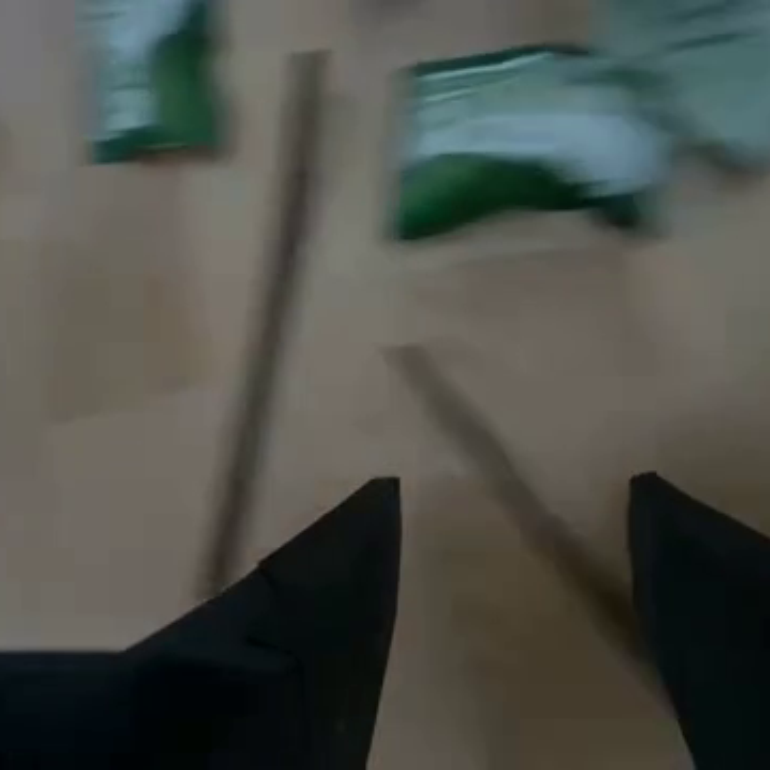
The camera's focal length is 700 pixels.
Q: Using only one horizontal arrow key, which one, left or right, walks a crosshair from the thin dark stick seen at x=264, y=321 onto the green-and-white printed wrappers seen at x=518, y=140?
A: Right.
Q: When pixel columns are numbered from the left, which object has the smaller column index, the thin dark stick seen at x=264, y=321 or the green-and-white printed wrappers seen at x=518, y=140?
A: The thin dark stick.
